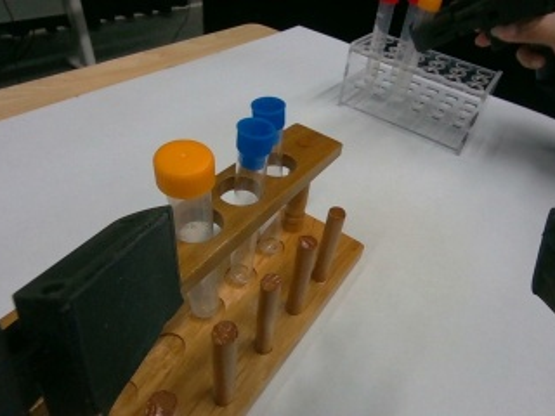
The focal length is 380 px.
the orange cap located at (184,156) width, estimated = 0.8in
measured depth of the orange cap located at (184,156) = 5.2in
